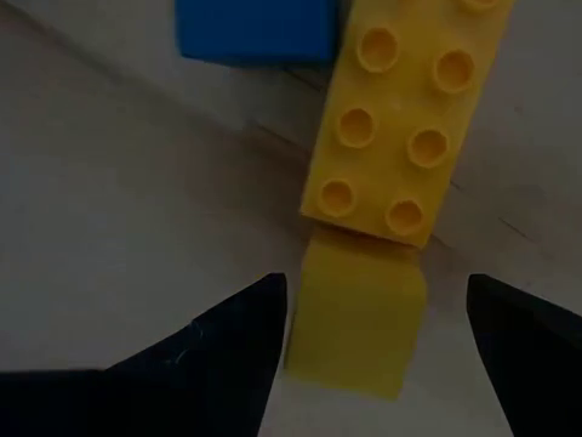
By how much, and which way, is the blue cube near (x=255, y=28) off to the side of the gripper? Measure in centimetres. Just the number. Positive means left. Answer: 2.7
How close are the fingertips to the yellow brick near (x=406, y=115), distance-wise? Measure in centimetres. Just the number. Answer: 4.8
